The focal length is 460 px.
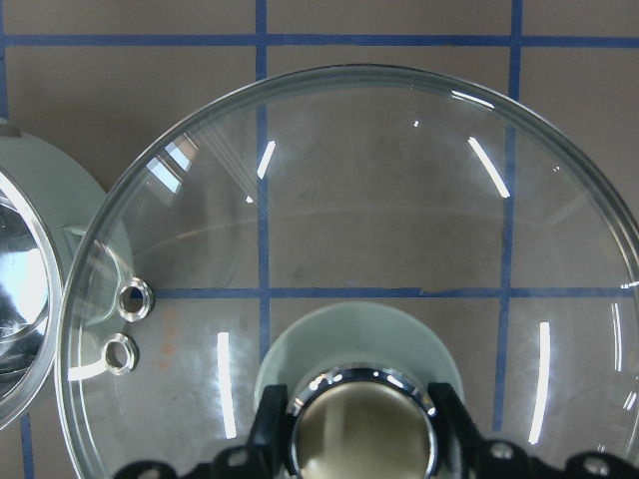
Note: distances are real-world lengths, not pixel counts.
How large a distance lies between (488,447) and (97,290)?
203 millimetres

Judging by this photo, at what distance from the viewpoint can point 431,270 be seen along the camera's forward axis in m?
0.45

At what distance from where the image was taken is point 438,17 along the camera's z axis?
16.70 inches

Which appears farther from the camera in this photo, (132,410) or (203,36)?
(203,36)

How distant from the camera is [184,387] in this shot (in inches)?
16.20

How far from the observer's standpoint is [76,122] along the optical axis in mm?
430

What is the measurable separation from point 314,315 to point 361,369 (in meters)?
0.04

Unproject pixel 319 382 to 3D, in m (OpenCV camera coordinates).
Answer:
(-0.002, 0.047, 0.147)

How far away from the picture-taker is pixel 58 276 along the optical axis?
0.31m

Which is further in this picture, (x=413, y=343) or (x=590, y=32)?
(x=590, y=32)

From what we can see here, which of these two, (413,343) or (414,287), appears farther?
(414,287)

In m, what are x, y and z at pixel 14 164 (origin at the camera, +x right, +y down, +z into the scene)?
(-0.218, -0.051, 0.321)

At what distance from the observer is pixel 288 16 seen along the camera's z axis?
422 millimetres

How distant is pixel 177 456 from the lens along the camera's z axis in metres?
0.41

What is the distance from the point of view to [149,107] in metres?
0.43

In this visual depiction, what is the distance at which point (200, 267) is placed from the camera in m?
0.40

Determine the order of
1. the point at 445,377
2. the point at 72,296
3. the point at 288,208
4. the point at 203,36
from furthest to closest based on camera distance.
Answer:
the point at 203,36 → the point at 288,208 → the point at 72,296 → the point at 445,377

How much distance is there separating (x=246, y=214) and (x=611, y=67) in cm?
36.8

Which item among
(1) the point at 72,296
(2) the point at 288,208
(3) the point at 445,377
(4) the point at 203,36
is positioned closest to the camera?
(3) the point at 445,377

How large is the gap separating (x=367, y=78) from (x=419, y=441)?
0.544 feet

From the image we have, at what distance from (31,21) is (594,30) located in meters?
0.52

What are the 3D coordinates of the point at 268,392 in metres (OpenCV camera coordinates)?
(-0.019, 0.052, 0.154)

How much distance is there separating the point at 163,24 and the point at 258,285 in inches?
10.15
